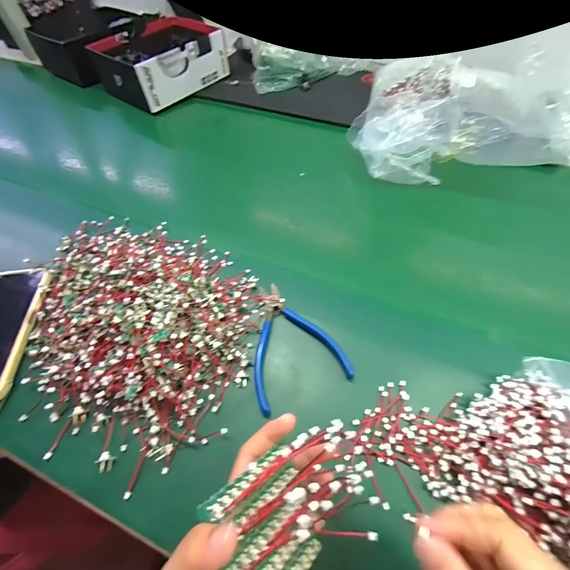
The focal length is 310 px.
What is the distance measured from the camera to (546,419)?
0.252 metres

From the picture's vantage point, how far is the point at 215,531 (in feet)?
0.551

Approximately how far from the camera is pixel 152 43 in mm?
753

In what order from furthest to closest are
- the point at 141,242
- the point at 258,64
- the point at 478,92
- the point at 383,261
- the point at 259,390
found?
the point at 383,261 > the point at 258,64 > the point at 478,92 > the point at 141,242 > the point at 259,390

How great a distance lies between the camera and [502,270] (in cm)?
80.7

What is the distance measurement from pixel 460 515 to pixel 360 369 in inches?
31.27

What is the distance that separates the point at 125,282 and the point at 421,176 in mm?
463

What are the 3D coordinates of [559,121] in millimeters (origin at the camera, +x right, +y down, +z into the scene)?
(447, -266, 498)

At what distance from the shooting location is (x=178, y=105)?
70.0 cm

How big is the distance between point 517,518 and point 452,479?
47mm

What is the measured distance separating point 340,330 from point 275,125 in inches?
25.02

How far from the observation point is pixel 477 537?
167mm

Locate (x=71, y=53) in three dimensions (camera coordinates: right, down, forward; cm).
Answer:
(-51.8, -56.1, 74.2)

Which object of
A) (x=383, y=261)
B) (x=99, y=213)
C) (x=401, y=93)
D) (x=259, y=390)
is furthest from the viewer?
(x=99, y=213)

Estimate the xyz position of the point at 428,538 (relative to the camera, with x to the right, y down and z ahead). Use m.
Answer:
(0.081, 0.143, 0.172)

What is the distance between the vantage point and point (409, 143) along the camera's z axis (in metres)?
0.510

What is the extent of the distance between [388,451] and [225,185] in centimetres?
76.7

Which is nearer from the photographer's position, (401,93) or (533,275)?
(401,93)

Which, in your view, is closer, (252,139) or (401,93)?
(401,93)

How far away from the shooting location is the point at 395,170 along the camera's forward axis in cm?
50.4

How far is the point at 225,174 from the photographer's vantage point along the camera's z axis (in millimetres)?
846

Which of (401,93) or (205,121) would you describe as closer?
(401,93)

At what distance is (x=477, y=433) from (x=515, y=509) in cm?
5.7
